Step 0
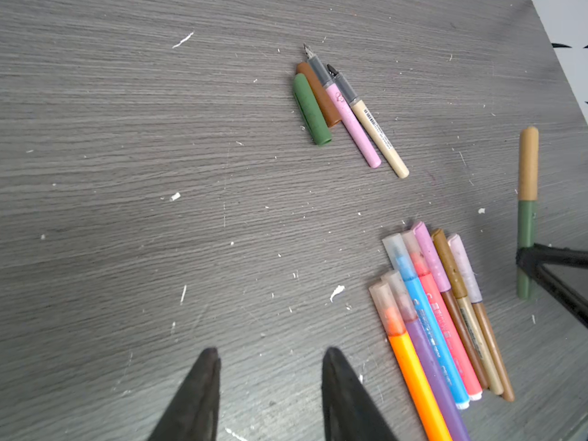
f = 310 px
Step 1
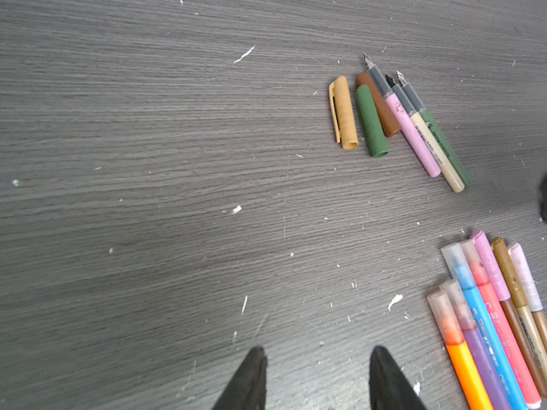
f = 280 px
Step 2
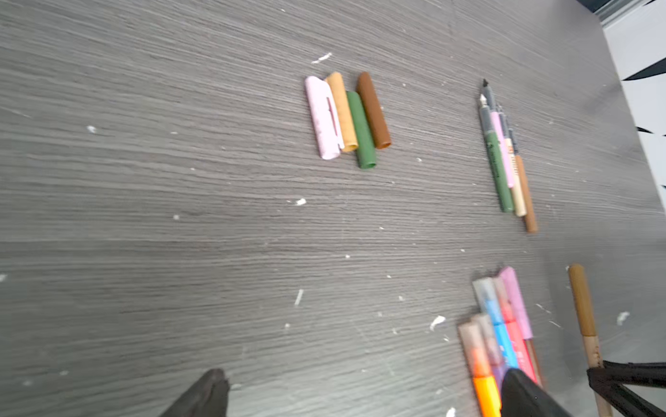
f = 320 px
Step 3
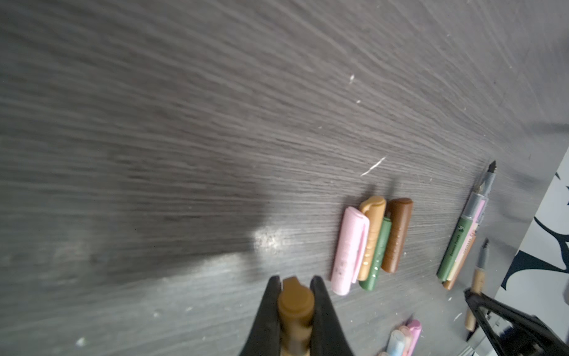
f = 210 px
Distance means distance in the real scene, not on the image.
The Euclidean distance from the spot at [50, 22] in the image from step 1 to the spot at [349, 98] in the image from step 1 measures 8.1 inches.
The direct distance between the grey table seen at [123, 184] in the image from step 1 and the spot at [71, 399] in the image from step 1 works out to 4.2 inches.
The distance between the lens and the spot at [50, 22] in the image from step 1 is 8.0 inches.
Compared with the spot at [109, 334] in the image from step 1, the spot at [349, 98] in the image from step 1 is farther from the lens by 2.4 inches.
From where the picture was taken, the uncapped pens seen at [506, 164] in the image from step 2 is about 12.7 inches away.
